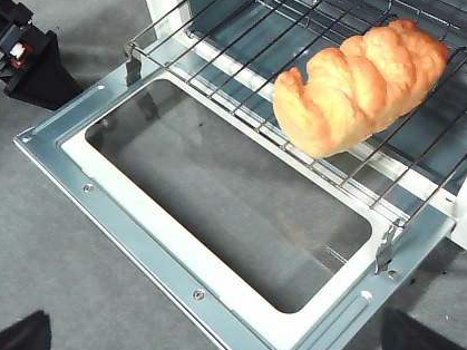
Input: Measure the width of the lumpy golden bread from the image.
[a] 11 millimeters [b] 19 millimeters [c] 57 millimeters [d] 33 millimeters
Output: c
Input: Figure out the length of the lumpy golden bread.
[a] 107 millimeters [b] 226 millimeters
Output: a
Input: Of the oven and the lumpy golden bread, which one is farther from the camera?
[a] the lumpy golden bread [b] the oven
Output: b
